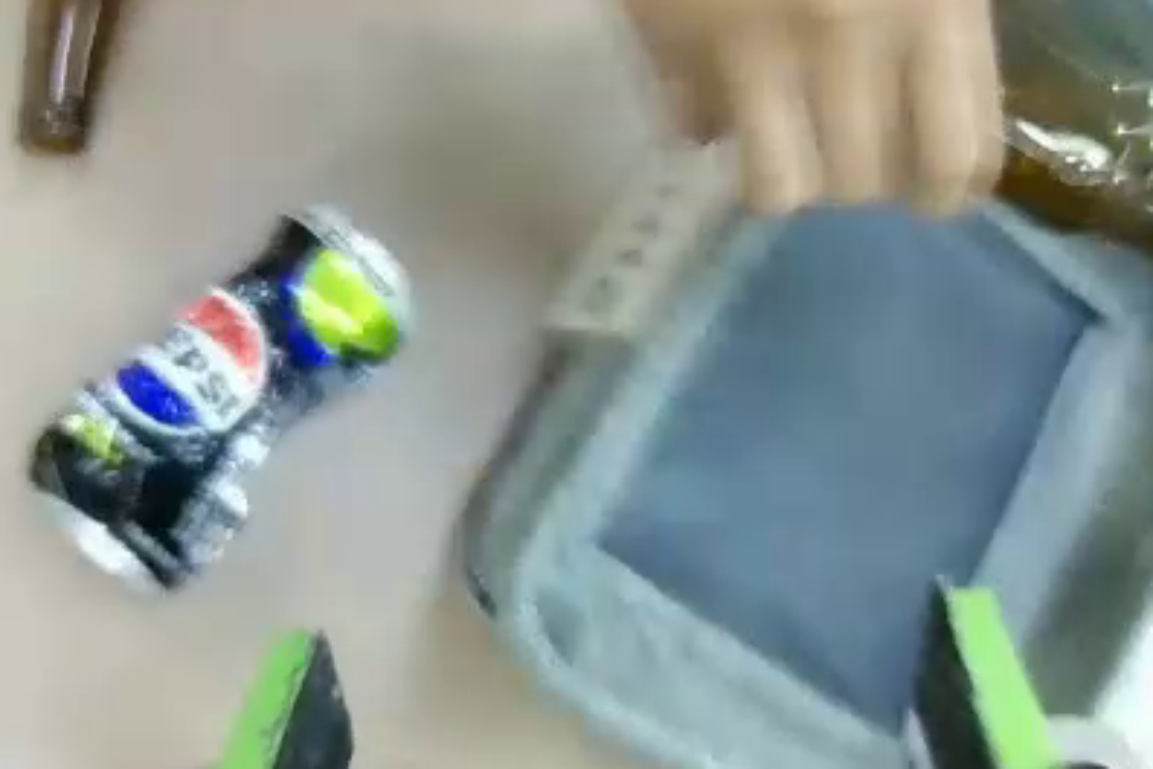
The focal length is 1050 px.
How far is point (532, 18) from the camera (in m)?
0.388
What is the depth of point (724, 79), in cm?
21.0
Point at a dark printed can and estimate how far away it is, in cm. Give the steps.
Location: (143, 465)
Endpoints: (82, 547), (358, 233)
Size in the image = √((358 − 82)² + (547 − 233)²) = 418 px
Actual size ≈ 12.5 cm
Depth = focal length × actual size / size in the image = 1050 × 12.5 / 418 = 31.4 cm
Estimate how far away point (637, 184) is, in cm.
37.4
